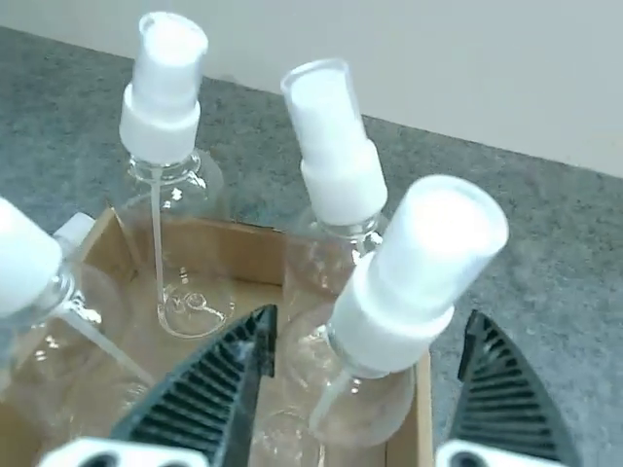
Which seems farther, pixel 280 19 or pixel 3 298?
pixel 280 19

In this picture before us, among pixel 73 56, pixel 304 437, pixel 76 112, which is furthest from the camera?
pixel 73 56

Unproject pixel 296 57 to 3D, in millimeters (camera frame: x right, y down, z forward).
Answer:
(-20, -135, 338)

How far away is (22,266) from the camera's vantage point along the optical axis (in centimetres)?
9.4

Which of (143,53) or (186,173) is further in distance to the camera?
(186,173)

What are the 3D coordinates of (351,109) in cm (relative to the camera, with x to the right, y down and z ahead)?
(0.7, -3.2, 11.1)

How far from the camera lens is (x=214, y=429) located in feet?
0.261

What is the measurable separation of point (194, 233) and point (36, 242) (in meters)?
0.075

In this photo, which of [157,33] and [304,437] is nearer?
[157,33]

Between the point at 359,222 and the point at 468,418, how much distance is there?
5.9cm

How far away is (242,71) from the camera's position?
1.173ft

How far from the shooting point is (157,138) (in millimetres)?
132

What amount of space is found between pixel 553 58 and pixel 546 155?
76 mm

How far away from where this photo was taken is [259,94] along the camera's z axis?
360 mm

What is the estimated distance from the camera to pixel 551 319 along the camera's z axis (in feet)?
0.794

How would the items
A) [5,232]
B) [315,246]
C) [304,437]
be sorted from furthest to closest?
1. [304,437]
2. [315,246]
3. [5,232]

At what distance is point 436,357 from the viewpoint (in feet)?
0.721

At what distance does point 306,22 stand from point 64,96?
0.188m

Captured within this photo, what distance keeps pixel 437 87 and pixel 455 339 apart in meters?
0.190

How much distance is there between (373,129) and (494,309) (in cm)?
16.8

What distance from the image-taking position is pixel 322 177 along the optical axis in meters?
0.119

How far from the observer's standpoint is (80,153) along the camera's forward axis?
29.0 cm

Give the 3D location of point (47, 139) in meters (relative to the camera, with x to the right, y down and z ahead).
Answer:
(-0.185, -0.063, 0.296)
